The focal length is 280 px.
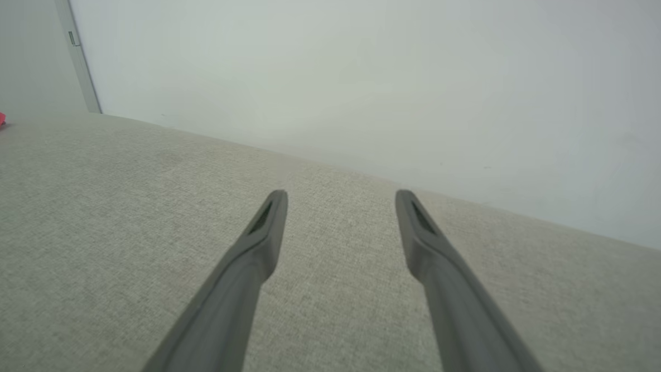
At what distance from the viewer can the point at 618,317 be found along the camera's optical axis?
0.155 meters

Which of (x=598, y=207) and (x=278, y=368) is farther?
(x=598, y=207)

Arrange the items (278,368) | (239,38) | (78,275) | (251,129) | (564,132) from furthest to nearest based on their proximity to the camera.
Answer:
1. (251,129)
2. (239,38)
3. (564,132)
4. (78,275)
5. (278,368)

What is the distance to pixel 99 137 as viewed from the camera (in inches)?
13.99

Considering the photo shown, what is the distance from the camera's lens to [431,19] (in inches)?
15.01

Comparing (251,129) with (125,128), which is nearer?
(125,128)

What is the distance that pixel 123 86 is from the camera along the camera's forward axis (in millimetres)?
730

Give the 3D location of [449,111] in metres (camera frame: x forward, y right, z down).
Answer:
(0.421, 0.188, -0.118)

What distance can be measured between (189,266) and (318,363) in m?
0.097

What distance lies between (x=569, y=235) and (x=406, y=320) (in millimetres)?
208

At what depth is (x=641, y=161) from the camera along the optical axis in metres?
0.342

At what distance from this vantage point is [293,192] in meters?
0.259

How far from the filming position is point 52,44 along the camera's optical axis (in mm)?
660

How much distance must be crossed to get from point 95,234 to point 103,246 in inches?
0.70

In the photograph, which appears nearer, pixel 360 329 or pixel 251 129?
pixel 360 329

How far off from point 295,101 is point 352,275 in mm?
428

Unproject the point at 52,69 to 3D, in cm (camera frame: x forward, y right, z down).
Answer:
(67.9, -72.3, -30.2)

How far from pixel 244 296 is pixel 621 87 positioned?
1.636 ft

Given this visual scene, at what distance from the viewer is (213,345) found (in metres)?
0.059

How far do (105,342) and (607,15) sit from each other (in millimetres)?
557

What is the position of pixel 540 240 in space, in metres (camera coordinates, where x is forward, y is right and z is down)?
(0.226, 0.183, 0.047)

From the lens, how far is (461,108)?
41.2 cm

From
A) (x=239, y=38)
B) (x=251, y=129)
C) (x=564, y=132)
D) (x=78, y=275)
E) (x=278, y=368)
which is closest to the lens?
(x=278, y=368)
